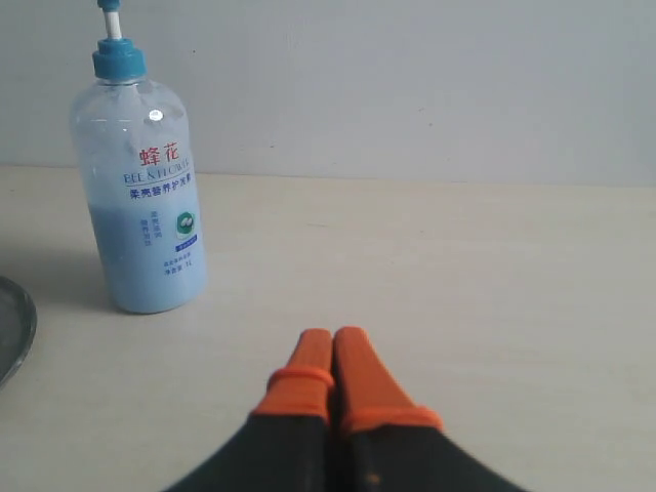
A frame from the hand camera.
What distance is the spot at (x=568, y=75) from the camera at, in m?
0.608 meters
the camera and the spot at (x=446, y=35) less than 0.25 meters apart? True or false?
false
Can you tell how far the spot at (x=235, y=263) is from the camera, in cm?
51.3 centimeters
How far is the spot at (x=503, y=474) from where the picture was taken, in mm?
313 millimeters
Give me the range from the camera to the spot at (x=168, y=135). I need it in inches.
15.1 inches
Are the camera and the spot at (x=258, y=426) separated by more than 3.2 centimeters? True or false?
true
